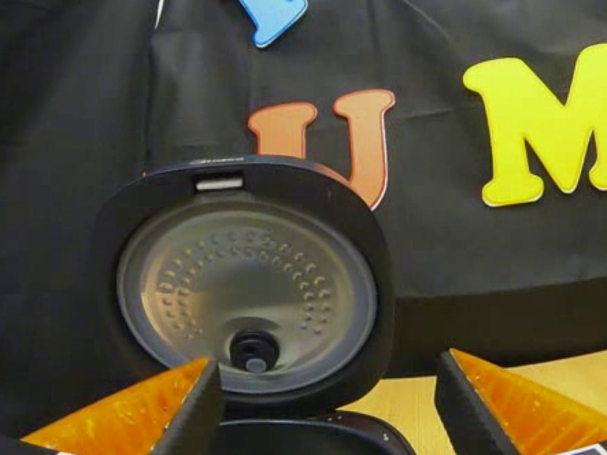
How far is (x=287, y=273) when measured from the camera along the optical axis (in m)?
0.297

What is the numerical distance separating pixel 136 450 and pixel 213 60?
100.8cm

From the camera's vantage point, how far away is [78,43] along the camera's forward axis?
0.816 meters

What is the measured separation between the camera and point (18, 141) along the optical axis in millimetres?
734

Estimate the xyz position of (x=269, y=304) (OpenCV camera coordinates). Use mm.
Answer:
(-25, 65, 313)

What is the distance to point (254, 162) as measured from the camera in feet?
0.807

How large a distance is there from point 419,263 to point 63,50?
2.961 ft

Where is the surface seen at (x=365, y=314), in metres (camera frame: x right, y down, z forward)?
(0.043, 0.072, 0.305)

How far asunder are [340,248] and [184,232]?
10.2 cm

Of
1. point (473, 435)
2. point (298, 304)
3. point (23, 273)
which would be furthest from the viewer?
point (23, 273)

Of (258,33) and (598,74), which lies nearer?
(598,74)

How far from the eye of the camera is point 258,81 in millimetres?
902

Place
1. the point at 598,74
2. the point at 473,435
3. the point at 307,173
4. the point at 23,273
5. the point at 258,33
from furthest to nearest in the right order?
the point at 258,33 → the point at 23,273 → the point at 598,74 → the point at 307,173 → the point at 473,435

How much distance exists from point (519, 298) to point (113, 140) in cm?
90.8

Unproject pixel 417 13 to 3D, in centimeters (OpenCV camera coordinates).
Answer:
(21.5, -46.2, 71.5)

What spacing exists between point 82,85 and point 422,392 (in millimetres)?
973

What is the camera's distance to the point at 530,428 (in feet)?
0.294

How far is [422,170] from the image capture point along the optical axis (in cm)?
73.2

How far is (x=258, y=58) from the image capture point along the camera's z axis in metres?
0.902

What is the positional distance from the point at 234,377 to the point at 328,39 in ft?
2.503

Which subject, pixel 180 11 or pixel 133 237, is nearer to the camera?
pixel 133 237

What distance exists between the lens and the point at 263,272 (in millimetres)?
298

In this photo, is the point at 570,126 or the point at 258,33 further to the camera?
the point at 258,33
